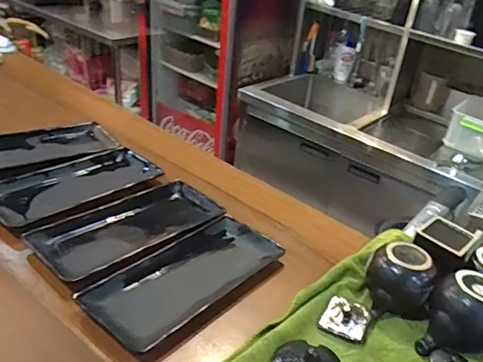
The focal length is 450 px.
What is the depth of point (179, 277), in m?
0.467
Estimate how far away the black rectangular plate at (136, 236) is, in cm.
53.0
